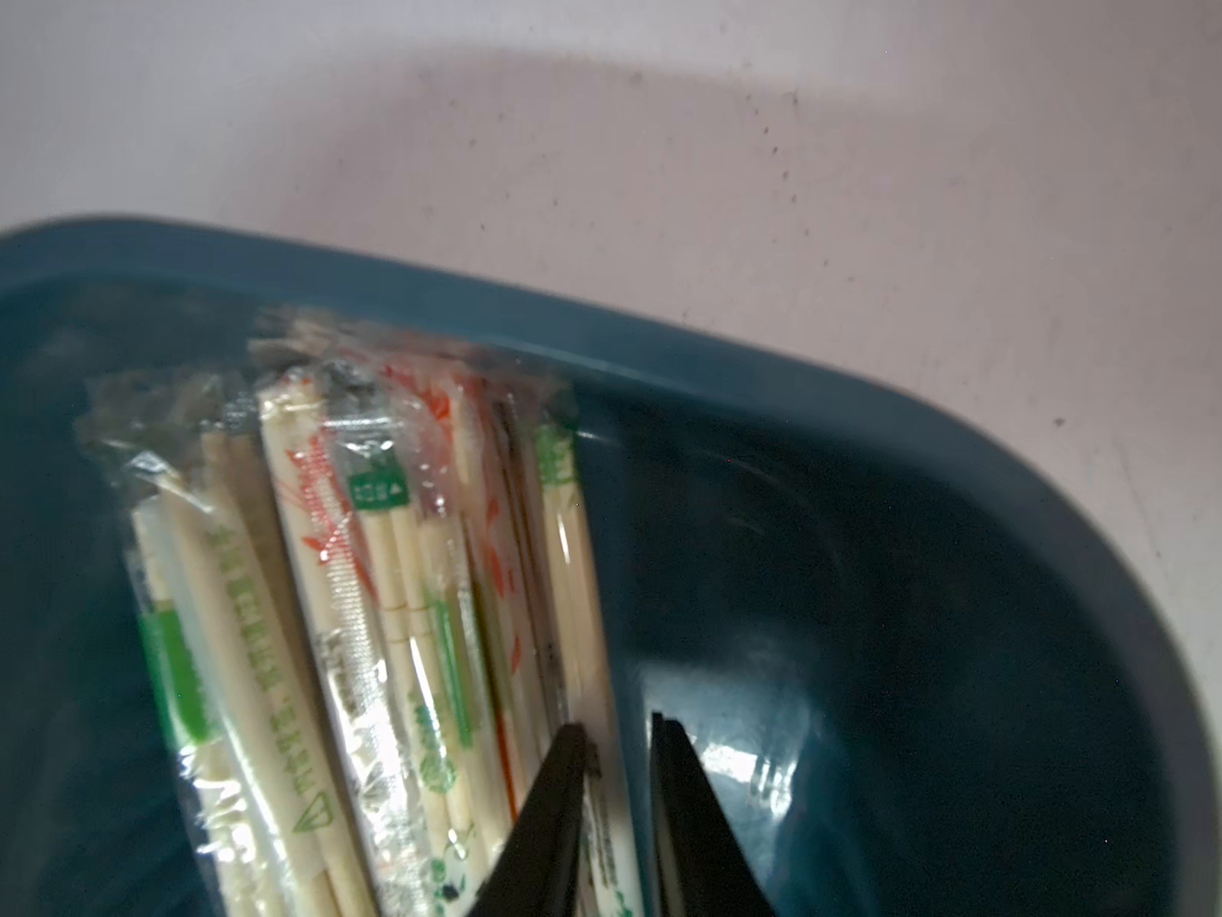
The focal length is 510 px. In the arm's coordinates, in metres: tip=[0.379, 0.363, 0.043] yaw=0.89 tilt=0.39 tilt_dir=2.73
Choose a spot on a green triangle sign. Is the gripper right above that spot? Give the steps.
Green triangle sign: at (315, 819)
Going straight down, the gripper lands at: (631, 741)
Offset right in the picture ≈ -0.061 m
Offset up in the picture ≈ -0.014 m
Picture right, in the arm's axes = (cos(yaw), sin(yaw)) = (cos(0.89), sin(0.89)) = (0.629, 0.777)
Picture up, in the arm's axes = (-sin(yaw), cos(yaw)) = (-0.777, 0.629)
Move = offset right * picture right + offset up * picture up = -0.061 * (0.629, 0.777) + (-0.014) * (-0.777, 0.629) = (-0.027, -0.056) m
Goal = tip + move = (0.379, 0.363) + (-0.027, -0.056) = (0.352, 0.307) m
Distance to move = sqrt((-0.027)^2 + (-0.056)^2) = 0.062 m
Lined up (within 0.02 m)? 0.062 >= 0.02, so no
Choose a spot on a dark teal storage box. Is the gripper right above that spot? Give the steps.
Dark teal storage box: at (773, 558)
Going straight down, the gripper lands at: (631, 741)
Offset right in the picture ≈ 0.029 m
Offset up in the picture ≈ 0.029 m
Picture right, in the arm's axes = (cos(yaw), sin(yaw)) = (cos(0.89), sin(0.89)) = (0.629, 0.777)
Picture up, in the arm's axes = (-sin(yaw), cos(yaw)) = (-0.777, 0.629)
Move = offset right * picture right + offset up * picture up = 0.029 * (0.629, 0.777) + 0.029 * (-0.777, 0.629) = (-0.004, 0.041) m
Goal = tip + move = (0.379, 0.363) + (-0.004, 0.041) = (0.375, 0.404) m
Distance to move = sqrt((-0.004)^2 + 0.041^2) = 0.041 m
Lined up (within 0.02 m)? 0.041 >= 0.02, so no
